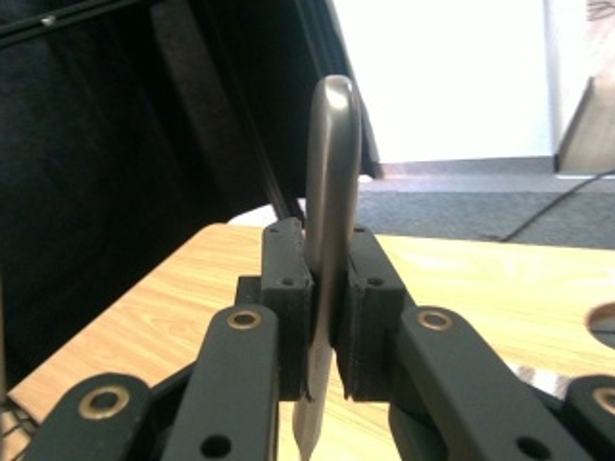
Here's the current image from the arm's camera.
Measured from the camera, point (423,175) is 1.94 m away.
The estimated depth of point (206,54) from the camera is 1.50 m.
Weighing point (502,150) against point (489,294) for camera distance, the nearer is point (489,294).
